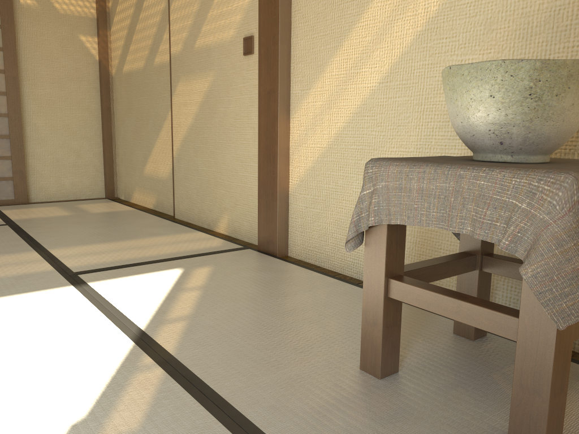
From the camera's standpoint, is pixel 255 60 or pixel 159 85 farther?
pixel 159 85

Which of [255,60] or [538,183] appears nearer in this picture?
[538,183]

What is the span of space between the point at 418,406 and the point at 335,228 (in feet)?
4.12

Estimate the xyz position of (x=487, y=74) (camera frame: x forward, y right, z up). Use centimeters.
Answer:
(111, 44, 31)

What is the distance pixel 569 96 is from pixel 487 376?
0.76 metres

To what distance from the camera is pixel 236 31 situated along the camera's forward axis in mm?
2957

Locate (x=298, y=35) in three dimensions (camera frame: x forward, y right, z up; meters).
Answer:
(2.50, 0.05, 0.90)

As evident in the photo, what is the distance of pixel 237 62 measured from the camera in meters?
2.98

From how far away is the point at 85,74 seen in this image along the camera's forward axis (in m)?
4.70

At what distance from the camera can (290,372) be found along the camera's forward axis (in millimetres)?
1391

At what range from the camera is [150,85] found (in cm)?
409

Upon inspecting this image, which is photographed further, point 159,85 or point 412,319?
point 159,85

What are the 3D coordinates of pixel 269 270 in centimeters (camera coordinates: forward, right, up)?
(240, -9, -26)

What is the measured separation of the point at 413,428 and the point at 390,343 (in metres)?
0.26

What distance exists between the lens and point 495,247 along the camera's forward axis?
5.77ft

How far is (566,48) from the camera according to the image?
4.96 feet

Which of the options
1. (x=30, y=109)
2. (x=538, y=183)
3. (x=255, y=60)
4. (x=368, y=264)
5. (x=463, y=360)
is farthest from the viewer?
(x=30, y=109)

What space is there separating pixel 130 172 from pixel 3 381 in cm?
351

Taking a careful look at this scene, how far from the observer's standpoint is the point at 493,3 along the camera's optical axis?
66.2 inches

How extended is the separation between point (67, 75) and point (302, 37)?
3021mm

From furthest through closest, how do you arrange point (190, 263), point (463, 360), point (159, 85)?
point (159, 85)
point (190, 263)
point (463, 360)

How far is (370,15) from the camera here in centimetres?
212

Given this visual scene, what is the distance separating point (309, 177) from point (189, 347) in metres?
1.23
